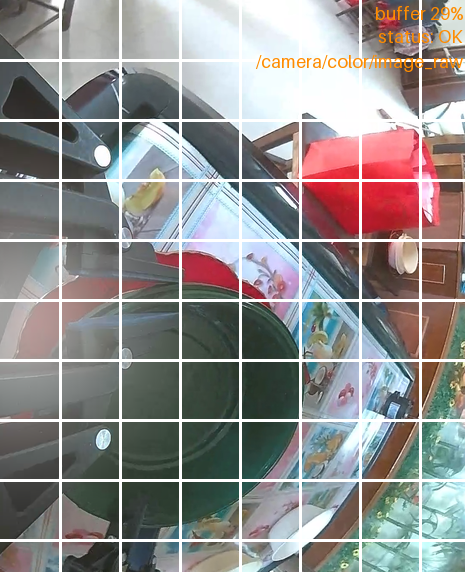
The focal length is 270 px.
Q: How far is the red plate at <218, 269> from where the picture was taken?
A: 16.1 centimetres
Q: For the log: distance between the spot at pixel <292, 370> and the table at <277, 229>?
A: 13.4 centimetres
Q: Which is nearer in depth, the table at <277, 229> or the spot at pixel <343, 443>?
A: the table at <277, 229>
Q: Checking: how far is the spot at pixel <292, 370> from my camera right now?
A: 16.6 centimetres
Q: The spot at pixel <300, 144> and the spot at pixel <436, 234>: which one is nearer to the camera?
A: the spot at pixel <300, 144>
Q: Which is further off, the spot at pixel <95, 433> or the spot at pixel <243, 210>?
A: the spot at pixel <243, 210>
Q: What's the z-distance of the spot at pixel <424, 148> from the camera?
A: 47.8 centimetres
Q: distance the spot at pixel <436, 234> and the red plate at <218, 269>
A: 148.6 centimetres
